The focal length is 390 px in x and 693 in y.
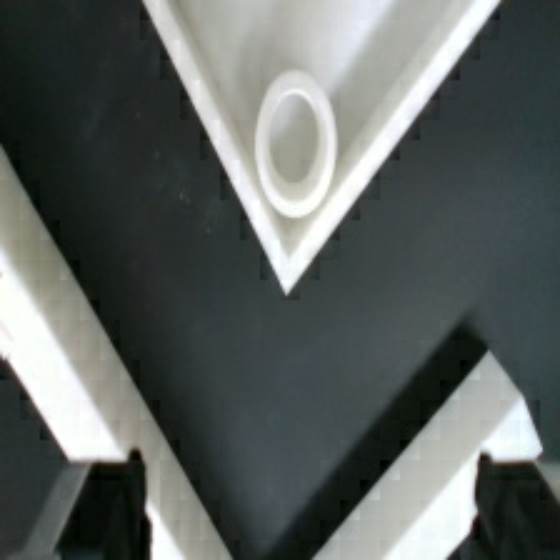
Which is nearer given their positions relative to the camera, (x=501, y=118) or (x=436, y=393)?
(x=501, y=118)

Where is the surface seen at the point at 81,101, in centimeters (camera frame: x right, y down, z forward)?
(-9.1, -4.4, 17.9)

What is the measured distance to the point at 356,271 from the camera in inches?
7.73

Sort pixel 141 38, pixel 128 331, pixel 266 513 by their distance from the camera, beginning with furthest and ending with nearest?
pixel 266 513, pixel 128 331, pixel 141 38

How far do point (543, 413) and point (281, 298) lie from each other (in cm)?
14.6

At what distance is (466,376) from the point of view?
207 mm

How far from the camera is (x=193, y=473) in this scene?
212 mm

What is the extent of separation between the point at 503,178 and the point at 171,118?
15.8 centimetres

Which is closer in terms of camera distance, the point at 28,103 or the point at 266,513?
the point at 28,103

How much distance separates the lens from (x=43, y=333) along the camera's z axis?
0.165 metres

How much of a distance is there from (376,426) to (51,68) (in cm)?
18.4

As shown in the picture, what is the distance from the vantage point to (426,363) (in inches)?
8.09

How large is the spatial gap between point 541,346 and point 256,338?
0.485ft

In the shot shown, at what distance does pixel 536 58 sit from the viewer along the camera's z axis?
0.182 meters

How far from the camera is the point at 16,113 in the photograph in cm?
17.8

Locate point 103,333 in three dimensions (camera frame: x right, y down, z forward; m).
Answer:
(-0.088, 0.016, 0.193)

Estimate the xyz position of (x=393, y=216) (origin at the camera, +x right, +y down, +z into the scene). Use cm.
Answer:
(5.3, -1.6, 19.2)

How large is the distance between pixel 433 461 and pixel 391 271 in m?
0.056

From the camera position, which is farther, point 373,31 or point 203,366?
point 203,366

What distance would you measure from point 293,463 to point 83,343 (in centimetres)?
10.9

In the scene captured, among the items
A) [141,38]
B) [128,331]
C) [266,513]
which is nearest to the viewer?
[141,38]

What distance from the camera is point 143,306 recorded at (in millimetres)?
196

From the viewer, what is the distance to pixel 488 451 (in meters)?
0.179
